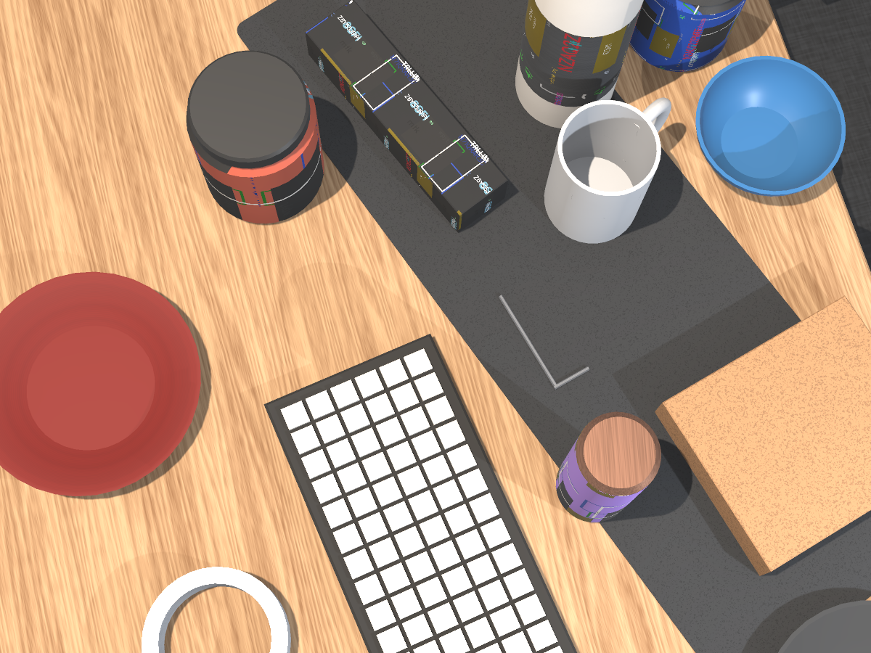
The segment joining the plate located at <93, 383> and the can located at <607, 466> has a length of 38.3cm.
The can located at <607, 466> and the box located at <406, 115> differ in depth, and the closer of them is the can.
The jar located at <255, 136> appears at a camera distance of 93.2cm.
